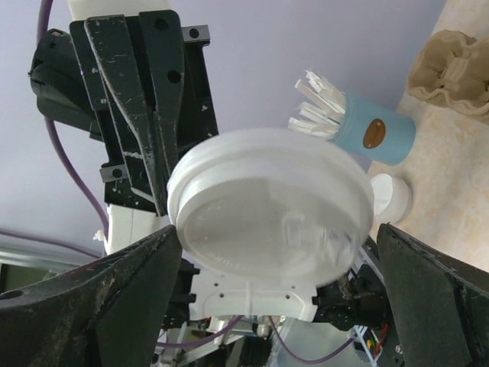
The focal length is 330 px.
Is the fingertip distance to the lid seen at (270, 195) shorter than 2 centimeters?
no
